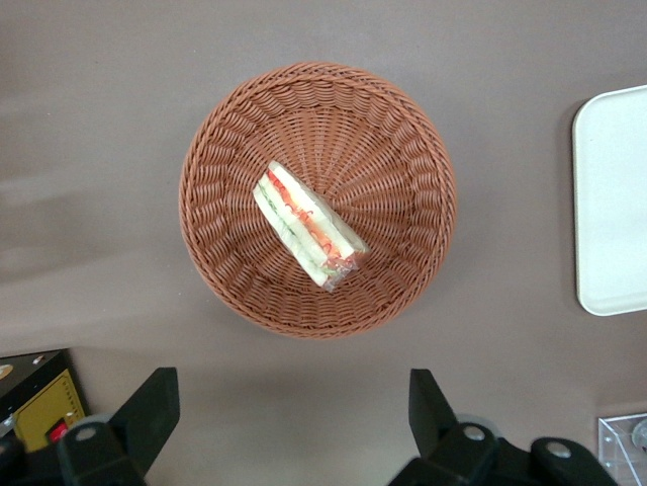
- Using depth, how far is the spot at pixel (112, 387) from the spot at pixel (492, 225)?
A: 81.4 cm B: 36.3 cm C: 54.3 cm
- C
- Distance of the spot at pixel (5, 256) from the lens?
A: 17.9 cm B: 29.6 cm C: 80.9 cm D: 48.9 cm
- D
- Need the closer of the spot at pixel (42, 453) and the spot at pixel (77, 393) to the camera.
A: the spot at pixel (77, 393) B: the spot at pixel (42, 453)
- B
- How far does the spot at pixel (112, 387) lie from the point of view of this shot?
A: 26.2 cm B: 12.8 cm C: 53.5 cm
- C
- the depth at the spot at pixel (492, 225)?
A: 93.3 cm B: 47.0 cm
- B
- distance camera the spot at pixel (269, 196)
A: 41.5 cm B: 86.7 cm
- A
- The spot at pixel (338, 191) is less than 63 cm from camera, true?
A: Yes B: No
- A
